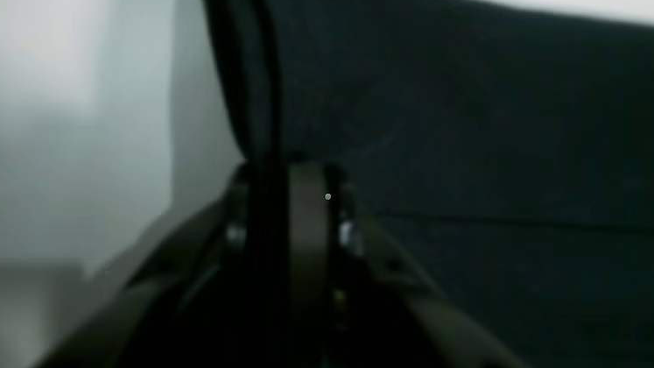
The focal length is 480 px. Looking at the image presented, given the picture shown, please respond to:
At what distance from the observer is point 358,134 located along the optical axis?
0.470 ft

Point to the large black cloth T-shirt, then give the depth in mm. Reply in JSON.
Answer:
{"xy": [545, 141], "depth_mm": 157}

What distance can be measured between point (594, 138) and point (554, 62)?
2.7cm

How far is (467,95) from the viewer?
153 mm

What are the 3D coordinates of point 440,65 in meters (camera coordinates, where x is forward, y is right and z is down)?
(0.151, 0.034, -0.036)

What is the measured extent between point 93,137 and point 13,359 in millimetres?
78

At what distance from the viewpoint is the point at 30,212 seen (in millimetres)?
146

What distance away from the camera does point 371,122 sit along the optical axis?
0.145m

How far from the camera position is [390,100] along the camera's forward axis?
14.7 centimetres

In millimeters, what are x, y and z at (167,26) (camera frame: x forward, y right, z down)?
(153, -52, -51)

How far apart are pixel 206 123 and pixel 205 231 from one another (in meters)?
0.070

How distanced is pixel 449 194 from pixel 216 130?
3.02 inches

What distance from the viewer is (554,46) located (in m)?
0.160

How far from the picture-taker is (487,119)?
6.05 inches

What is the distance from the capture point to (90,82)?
0.150 m
